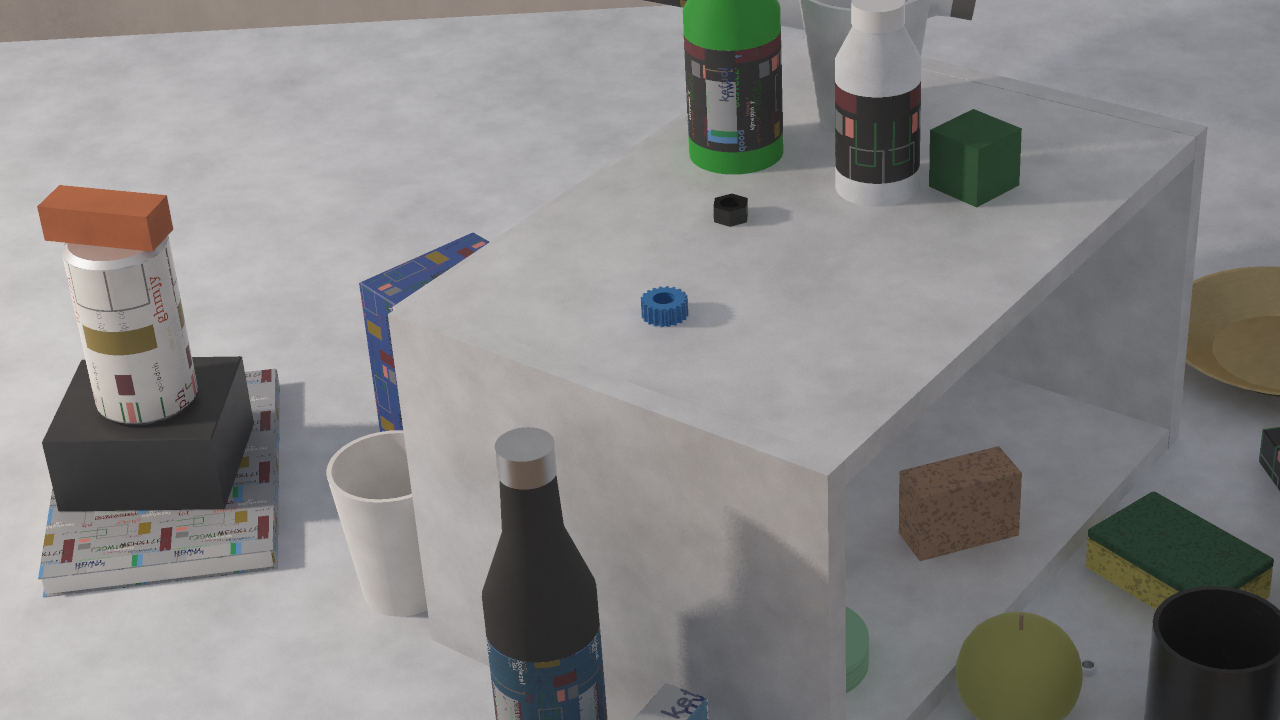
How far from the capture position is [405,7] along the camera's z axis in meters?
3.836

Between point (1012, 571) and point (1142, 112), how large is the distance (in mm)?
296

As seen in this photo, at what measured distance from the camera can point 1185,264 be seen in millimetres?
1394

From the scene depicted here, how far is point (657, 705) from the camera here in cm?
115.1

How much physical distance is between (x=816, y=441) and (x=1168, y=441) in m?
0.453

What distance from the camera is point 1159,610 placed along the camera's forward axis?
1.210m

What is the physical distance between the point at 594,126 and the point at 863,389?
0.826 m

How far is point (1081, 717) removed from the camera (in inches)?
49.41

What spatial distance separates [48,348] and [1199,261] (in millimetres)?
864

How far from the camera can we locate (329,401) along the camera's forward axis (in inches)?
61.88

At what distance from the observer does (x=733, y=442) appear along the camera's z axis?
1.100 m

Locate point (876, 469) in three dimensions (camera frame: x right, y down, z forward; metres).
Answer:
(0.153, 0.071, 1.441)

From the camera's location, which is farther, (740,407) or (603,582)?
(603,582)

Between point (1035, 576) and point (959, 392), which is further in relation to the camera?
point (959, 392)

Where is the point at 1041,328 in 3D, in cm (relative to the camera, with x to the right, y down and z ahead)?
(26.9, -2.1, 148.6)

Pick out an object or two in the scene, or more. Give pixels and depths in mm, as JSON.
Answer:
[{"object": "block", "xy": [105, 218], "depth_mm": 1366}, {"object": "box", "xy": [959, 503], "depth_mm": 1343}]

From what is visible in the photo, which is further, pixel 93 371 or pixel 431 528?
pixel 93 371

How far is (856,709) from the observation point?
1.248 metres
